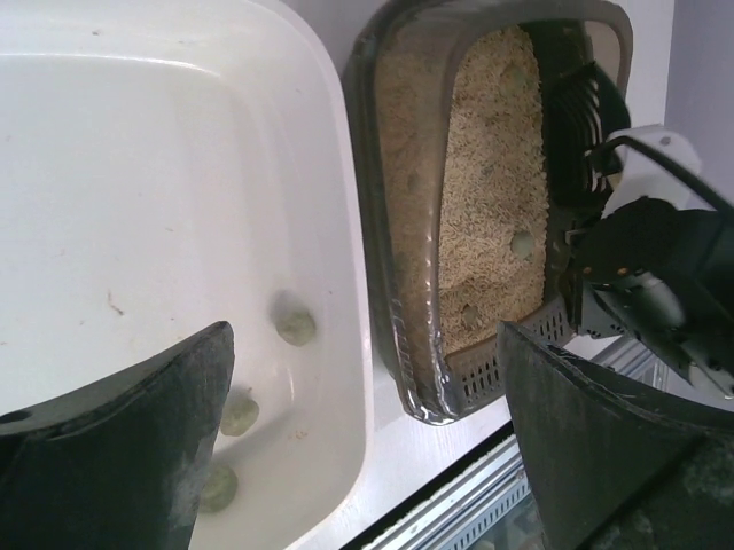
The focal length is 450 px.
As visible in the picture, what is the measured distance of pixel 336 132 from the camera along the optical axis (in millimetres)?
261

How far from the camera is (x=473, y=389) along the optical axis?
401 mm

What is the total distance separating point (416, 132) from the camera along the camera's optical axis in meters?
0.278

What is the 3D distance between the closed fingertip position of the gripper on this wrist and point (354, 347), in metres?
0.168

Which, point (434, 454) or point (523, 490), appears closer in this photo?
point (434, 454)

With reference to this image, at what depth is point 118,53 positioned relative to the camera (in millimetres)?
254

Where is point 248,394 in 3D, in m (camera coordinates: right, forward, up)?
(-0.097, 0.354, -0.095)

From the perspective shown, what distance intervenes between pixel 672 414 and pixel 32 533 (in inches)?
3.92

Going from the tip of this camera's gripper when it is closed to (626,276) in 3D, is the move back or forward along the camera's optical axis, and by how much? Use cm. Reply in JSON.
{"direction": "forward", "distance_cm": 6.8}

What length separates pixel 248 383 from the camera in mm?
351

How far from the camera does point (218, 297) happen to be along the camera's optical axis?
0.323 meters

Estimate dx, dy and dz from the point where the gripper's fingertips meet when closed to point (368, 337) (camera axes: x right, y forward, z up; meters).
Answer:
(0.001, 0.159, -0.024)

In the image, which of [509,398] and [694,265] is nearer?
[509,398]

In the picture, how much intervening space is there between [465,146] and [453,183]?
0.036 metres

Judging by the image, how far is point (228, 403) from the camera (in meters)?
0.345

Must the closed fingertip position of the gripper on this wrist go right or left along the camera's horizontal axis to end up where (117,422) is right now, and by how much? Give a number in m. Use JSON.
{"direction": "left", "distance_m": 0.044}

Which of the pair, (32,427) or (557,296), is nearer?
(32,427)

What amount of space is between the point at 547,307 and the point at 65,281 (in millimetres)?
410

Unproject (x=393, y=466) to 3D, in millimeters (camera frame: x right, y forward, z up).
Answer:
(25, 474, -204)

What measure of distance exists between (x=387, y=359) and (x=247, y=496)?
155 mm

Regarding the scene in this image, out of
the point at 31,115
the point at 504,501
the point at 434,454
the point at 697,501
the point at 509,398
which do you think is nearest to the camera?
the point at 697,501

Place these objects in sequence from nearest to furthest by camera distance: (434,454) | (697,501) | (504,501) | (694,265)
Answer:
1. (697,501)
2. (694,265)
3. (434,454)
4. (504,501)

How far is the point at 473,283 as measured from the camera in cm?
45.6

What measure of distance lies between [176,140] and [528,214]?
1.156 feet

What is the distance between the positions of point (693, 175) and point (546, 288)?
0.260 meters

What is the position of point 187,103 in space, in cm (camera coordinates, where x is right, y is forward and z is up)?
(-11.7, 28.3, 11.0)

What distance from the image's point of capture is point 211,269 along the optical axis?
31.5 cm
